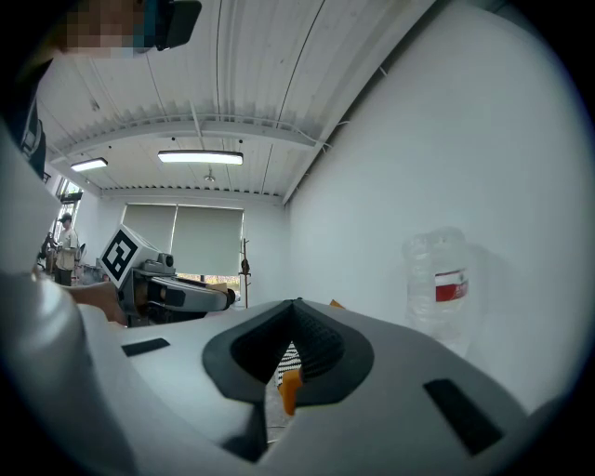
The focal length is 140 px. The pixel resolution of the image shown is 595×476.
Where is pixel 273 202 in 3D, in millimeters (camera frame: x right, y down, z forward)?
(-553, -763, 3460)

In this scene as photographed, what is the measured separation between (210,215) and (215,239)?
1.982 ft

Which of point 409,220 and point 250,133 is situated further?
point 250,133

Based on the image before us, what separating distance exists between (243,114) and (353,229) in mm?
1819

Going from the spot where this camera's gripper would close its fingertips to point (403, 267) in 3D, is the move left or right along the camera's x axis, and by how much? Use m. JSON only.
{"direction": "right", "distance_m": 0.685}

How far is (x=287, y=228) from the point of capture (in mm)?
3383

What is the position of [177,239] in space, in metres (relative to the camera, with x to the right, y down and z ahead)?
(-2.773, 0.165, 2.699)

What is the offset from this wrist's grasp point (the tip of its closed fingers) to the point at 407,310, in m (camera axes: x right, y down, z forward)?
(0.504, 0.297, 0.368)

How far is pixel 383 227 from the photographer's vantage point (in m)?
0.924

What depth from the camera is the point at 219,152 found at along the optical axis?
1.501m

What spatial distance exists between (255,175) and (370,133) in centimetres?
218.8

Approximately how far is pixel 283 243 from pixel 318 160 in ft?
6.441

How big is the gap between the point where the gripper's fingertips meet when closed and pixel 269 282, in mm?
3116

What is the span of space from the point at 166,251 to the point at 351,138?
4086 mm

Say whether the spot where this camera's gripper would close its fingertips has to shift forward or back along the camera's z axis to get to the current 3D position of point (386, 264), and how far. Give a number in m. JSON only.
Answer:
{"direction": "forward", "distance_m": 0.766}

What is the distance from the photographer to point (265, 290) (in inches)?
114.93

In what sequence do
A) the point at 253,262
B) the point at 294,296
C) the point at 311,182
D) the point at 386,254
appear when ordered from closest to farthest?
the point at 386,254
the point at 311,182
the point at 294,296
the point at 253,262

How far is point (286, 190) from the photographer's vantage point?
327.1 cm

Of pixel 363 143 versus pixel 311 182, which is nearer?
pixel 363 143

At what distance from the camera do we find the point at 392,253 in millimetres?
831

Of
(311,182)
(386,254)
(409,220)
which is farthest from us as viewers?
(311,182)

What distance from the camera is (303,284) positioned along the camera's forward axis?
2217mm

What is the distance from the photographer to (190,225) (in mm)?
2852

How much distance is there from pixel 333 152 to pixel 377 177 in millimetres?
880

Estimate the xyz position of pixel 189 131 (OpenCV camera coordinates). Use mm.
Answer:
(-1280, -1213, 1216)

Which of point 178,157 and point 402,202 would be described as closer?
point 402,202

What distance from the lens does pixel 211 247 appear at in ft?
9.589
